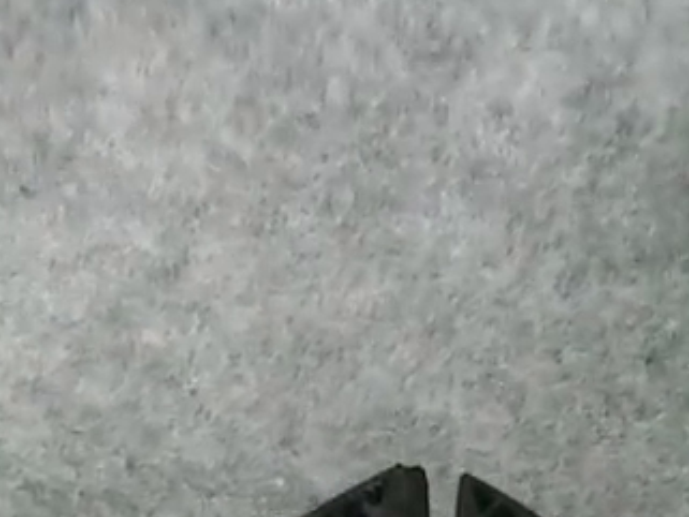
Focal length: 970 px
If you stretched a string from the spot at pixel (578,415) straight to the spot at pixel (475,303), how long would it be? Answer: 3.5 centimeters.
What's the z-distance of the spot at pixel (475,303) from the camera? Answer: 20.1 centimeters.
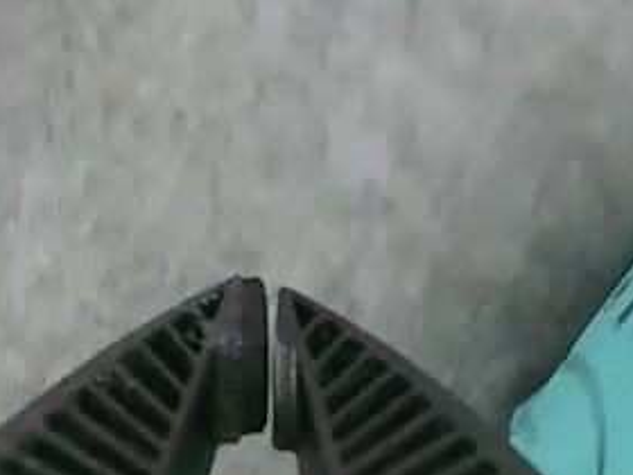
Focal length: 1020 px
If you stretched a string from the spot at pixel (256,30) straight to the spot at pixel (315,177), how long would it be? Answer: 4.9 centimeters.
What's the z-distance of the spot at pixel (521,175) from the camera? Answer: 33.3 centimeters.
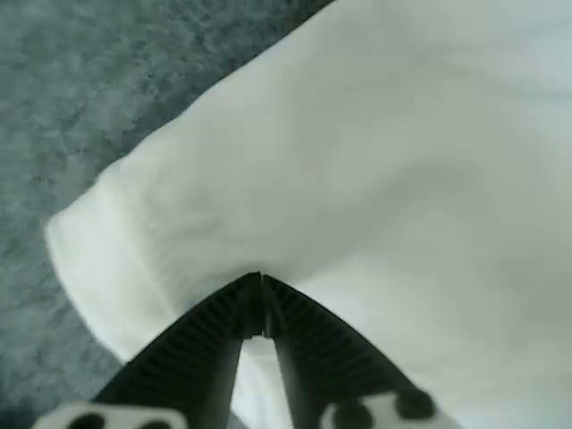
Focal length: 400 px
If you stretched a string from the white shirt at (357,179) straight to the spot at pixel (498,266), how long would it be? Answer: 5.4 centimeters.
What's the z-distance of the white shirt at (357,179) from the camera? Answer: 13.3 centimeters.
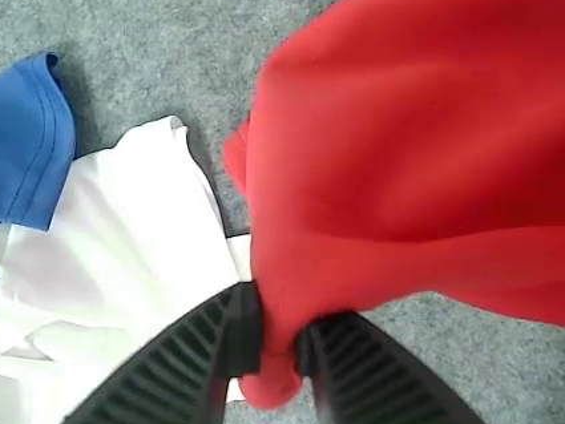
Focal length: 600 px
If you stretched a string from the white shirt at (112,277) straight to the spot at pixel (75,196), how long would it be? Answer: 4.2 centimeters.
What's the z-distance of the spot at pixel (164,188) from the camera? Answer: 27.8 centimeters.
